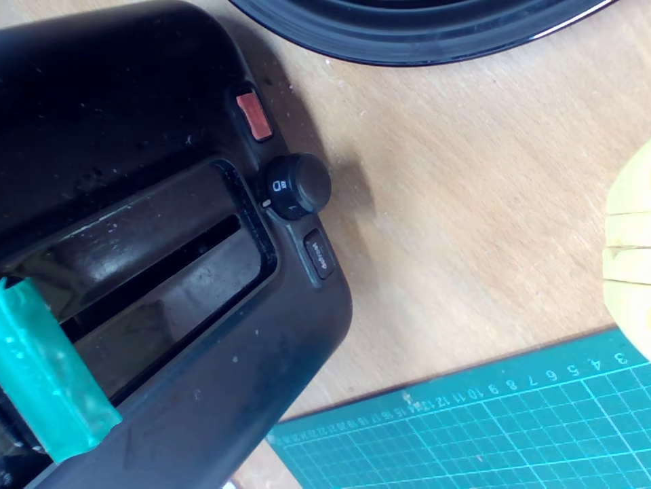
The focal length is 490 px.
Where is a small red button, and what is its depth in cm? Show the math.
Position in the image: (247, 100)
Edge pixels: (244, 94), (265, 139)
Size in pixels = √((265 - 244)² + (139 - 94)²) = 50 px
Real size ≈ 2.8 cm
Depth = focal length × real size / size in pixels = 490 × 2.8 / 50 = 27.4 cm
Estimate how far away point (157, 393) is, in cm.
22.0
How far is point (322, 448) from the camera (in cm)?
51.1
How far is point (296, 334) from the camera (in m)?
0.295
